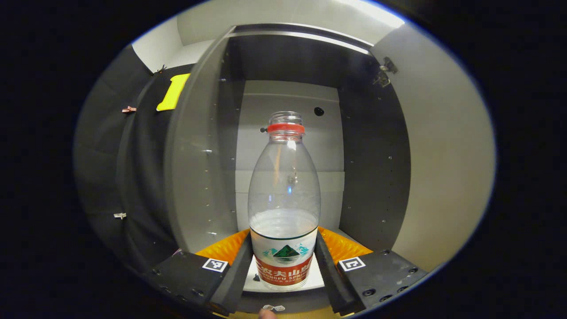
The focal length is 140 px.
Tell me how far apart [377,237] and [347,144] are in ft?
1.072

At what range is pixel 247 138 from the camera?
41.9 centimetres

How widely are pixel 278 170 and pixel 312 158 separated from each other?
344 millimetres

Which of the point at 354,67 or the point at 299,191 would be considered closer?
the point at 299,191

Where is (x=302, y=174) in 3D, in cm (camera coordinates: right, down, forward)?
(1.5, 1.1, 10.1)

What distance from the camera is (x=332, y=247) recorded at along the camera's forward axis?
9.0 centimetres

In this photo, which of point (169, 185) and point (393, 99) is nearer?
point (169, 185)

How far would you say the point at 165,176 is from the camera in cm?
11.0

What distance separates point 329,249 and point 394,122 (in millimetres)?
287

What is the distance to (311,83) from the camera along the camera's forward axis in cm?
45.0

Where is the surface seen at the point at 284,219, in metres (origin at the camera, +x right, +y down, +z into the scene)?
(0.001, 0.047, 0.092)

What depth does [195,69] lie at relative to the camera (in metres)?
0.123

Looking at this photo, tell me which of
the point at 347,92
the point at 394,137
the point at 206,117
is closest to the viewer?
the point at 206,117

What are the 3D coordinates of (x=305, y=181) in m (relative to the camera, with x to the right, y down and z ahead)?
(0.016, 0.017, 0.100)

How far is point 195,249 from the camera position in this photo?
127 millimetres

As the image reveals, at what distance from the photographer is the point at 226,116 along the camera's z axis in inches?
11.44

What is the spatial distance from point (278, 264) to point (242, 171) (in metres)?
0.342

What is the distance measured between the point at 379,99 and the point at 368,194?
10.52 inches

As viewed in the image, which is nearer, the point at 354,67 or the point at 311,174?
the point at 311,174

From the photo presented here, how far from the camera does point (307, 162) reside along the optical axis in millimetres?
107

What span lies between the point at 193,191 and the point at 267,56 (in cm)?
39.2

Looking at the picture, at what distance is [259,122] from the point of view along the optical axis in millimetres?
419

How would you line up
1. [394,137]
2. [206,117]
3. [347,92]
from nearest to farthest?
[206,117] → [394,137] → [347,92]
